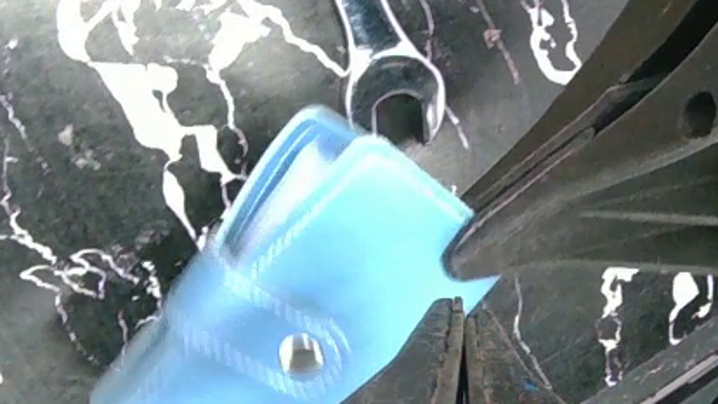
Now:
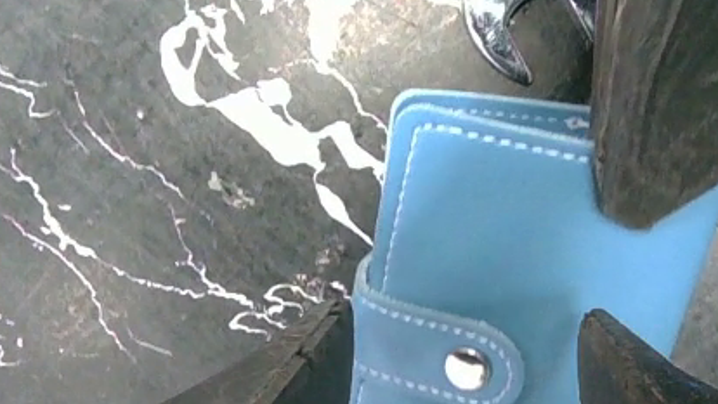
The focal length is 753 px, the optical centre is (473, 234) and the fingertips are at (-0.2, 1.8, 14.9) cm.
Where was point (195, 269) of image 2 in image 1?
[6, 210]
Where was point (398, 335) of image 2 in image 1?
[248, 314]
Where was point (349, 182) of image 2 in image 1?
[195, 179]
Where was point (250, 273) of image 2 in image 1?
[66, 230]
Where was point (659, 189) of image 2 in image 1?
[497, 261]
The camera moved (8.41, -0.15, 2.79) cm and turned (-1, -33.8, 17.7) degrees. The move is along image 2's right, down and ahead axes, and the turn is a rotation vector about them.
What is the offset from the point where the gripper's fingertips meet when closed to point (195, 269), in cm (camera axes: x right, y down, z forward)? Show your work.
Same point in image 1: (6, 210)
Lens distortion: small
Corrected for the turn = (6, 210) rotated by (1, 33.8, -17.7) degrees = (504, 260)
Disparity in x = 504 - 195 = 309 px
Pixels from centre = 504 - 473 = 31 px
Depth = (focal length * move right - pixels from centre * move ahead) / disparity = (753 * 8.41 - 31 * 2.79) / 309 = (6332.73 - 86.49) / 309 = 6246.24 / 309 = 20.2 cm
Right of the camera = (x - centre x) * depth / focal length = (195 - 473) * 20.2 / 753 = -7.5 cm
Down from the camera = (y - centre y) * depth / focal length = (269 - 234) * 20.2 / 753 = 0.9 cm
From the fingertips = (right, down, depth) - fingertips = (-7.5, 0.9, 20.2) - (-0.2, 1.8, 14.9) = (-7.3, -0.9, 5.3) cm
Between the fingers? no
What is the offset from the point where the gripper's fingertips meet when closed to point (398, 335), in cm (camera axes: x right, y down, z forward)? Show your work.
Same point in image 1: (248, 314)
Lens distortion: small
Corrected for the turn = (248, 314) rotated by (1, 33.8, -17.7) degrees = (732, 296)
Disparity in x = 732 - 398 = 334 px
Pixels from centre = 732 - 473 = 259 px
Depth = (focal length * move right - pixels from centre * move ahead) / disparity = (753 * 8.41 - 259 * 2.79) / 334 = (6332.73 - 722.61) / 334 = 5610.12 / 334 = 16.8 cm
Right of the camera = (x - centre x) * depth / focal length = (398 - 473) * 16.8 / 753 = -1.7 cm
Down from the camera = (y - centre y) * depth / focal length = (335 - 234) * 16.8 / 753 = 2.3 cm
From the fingertips = (right, down, depth) - fingertips = (-1.7, 2.3, 16.8) - (-0.2, 1.8, 14.9) = (-1.5, 0.5, 1.9) cm
Between the fingers? maybe
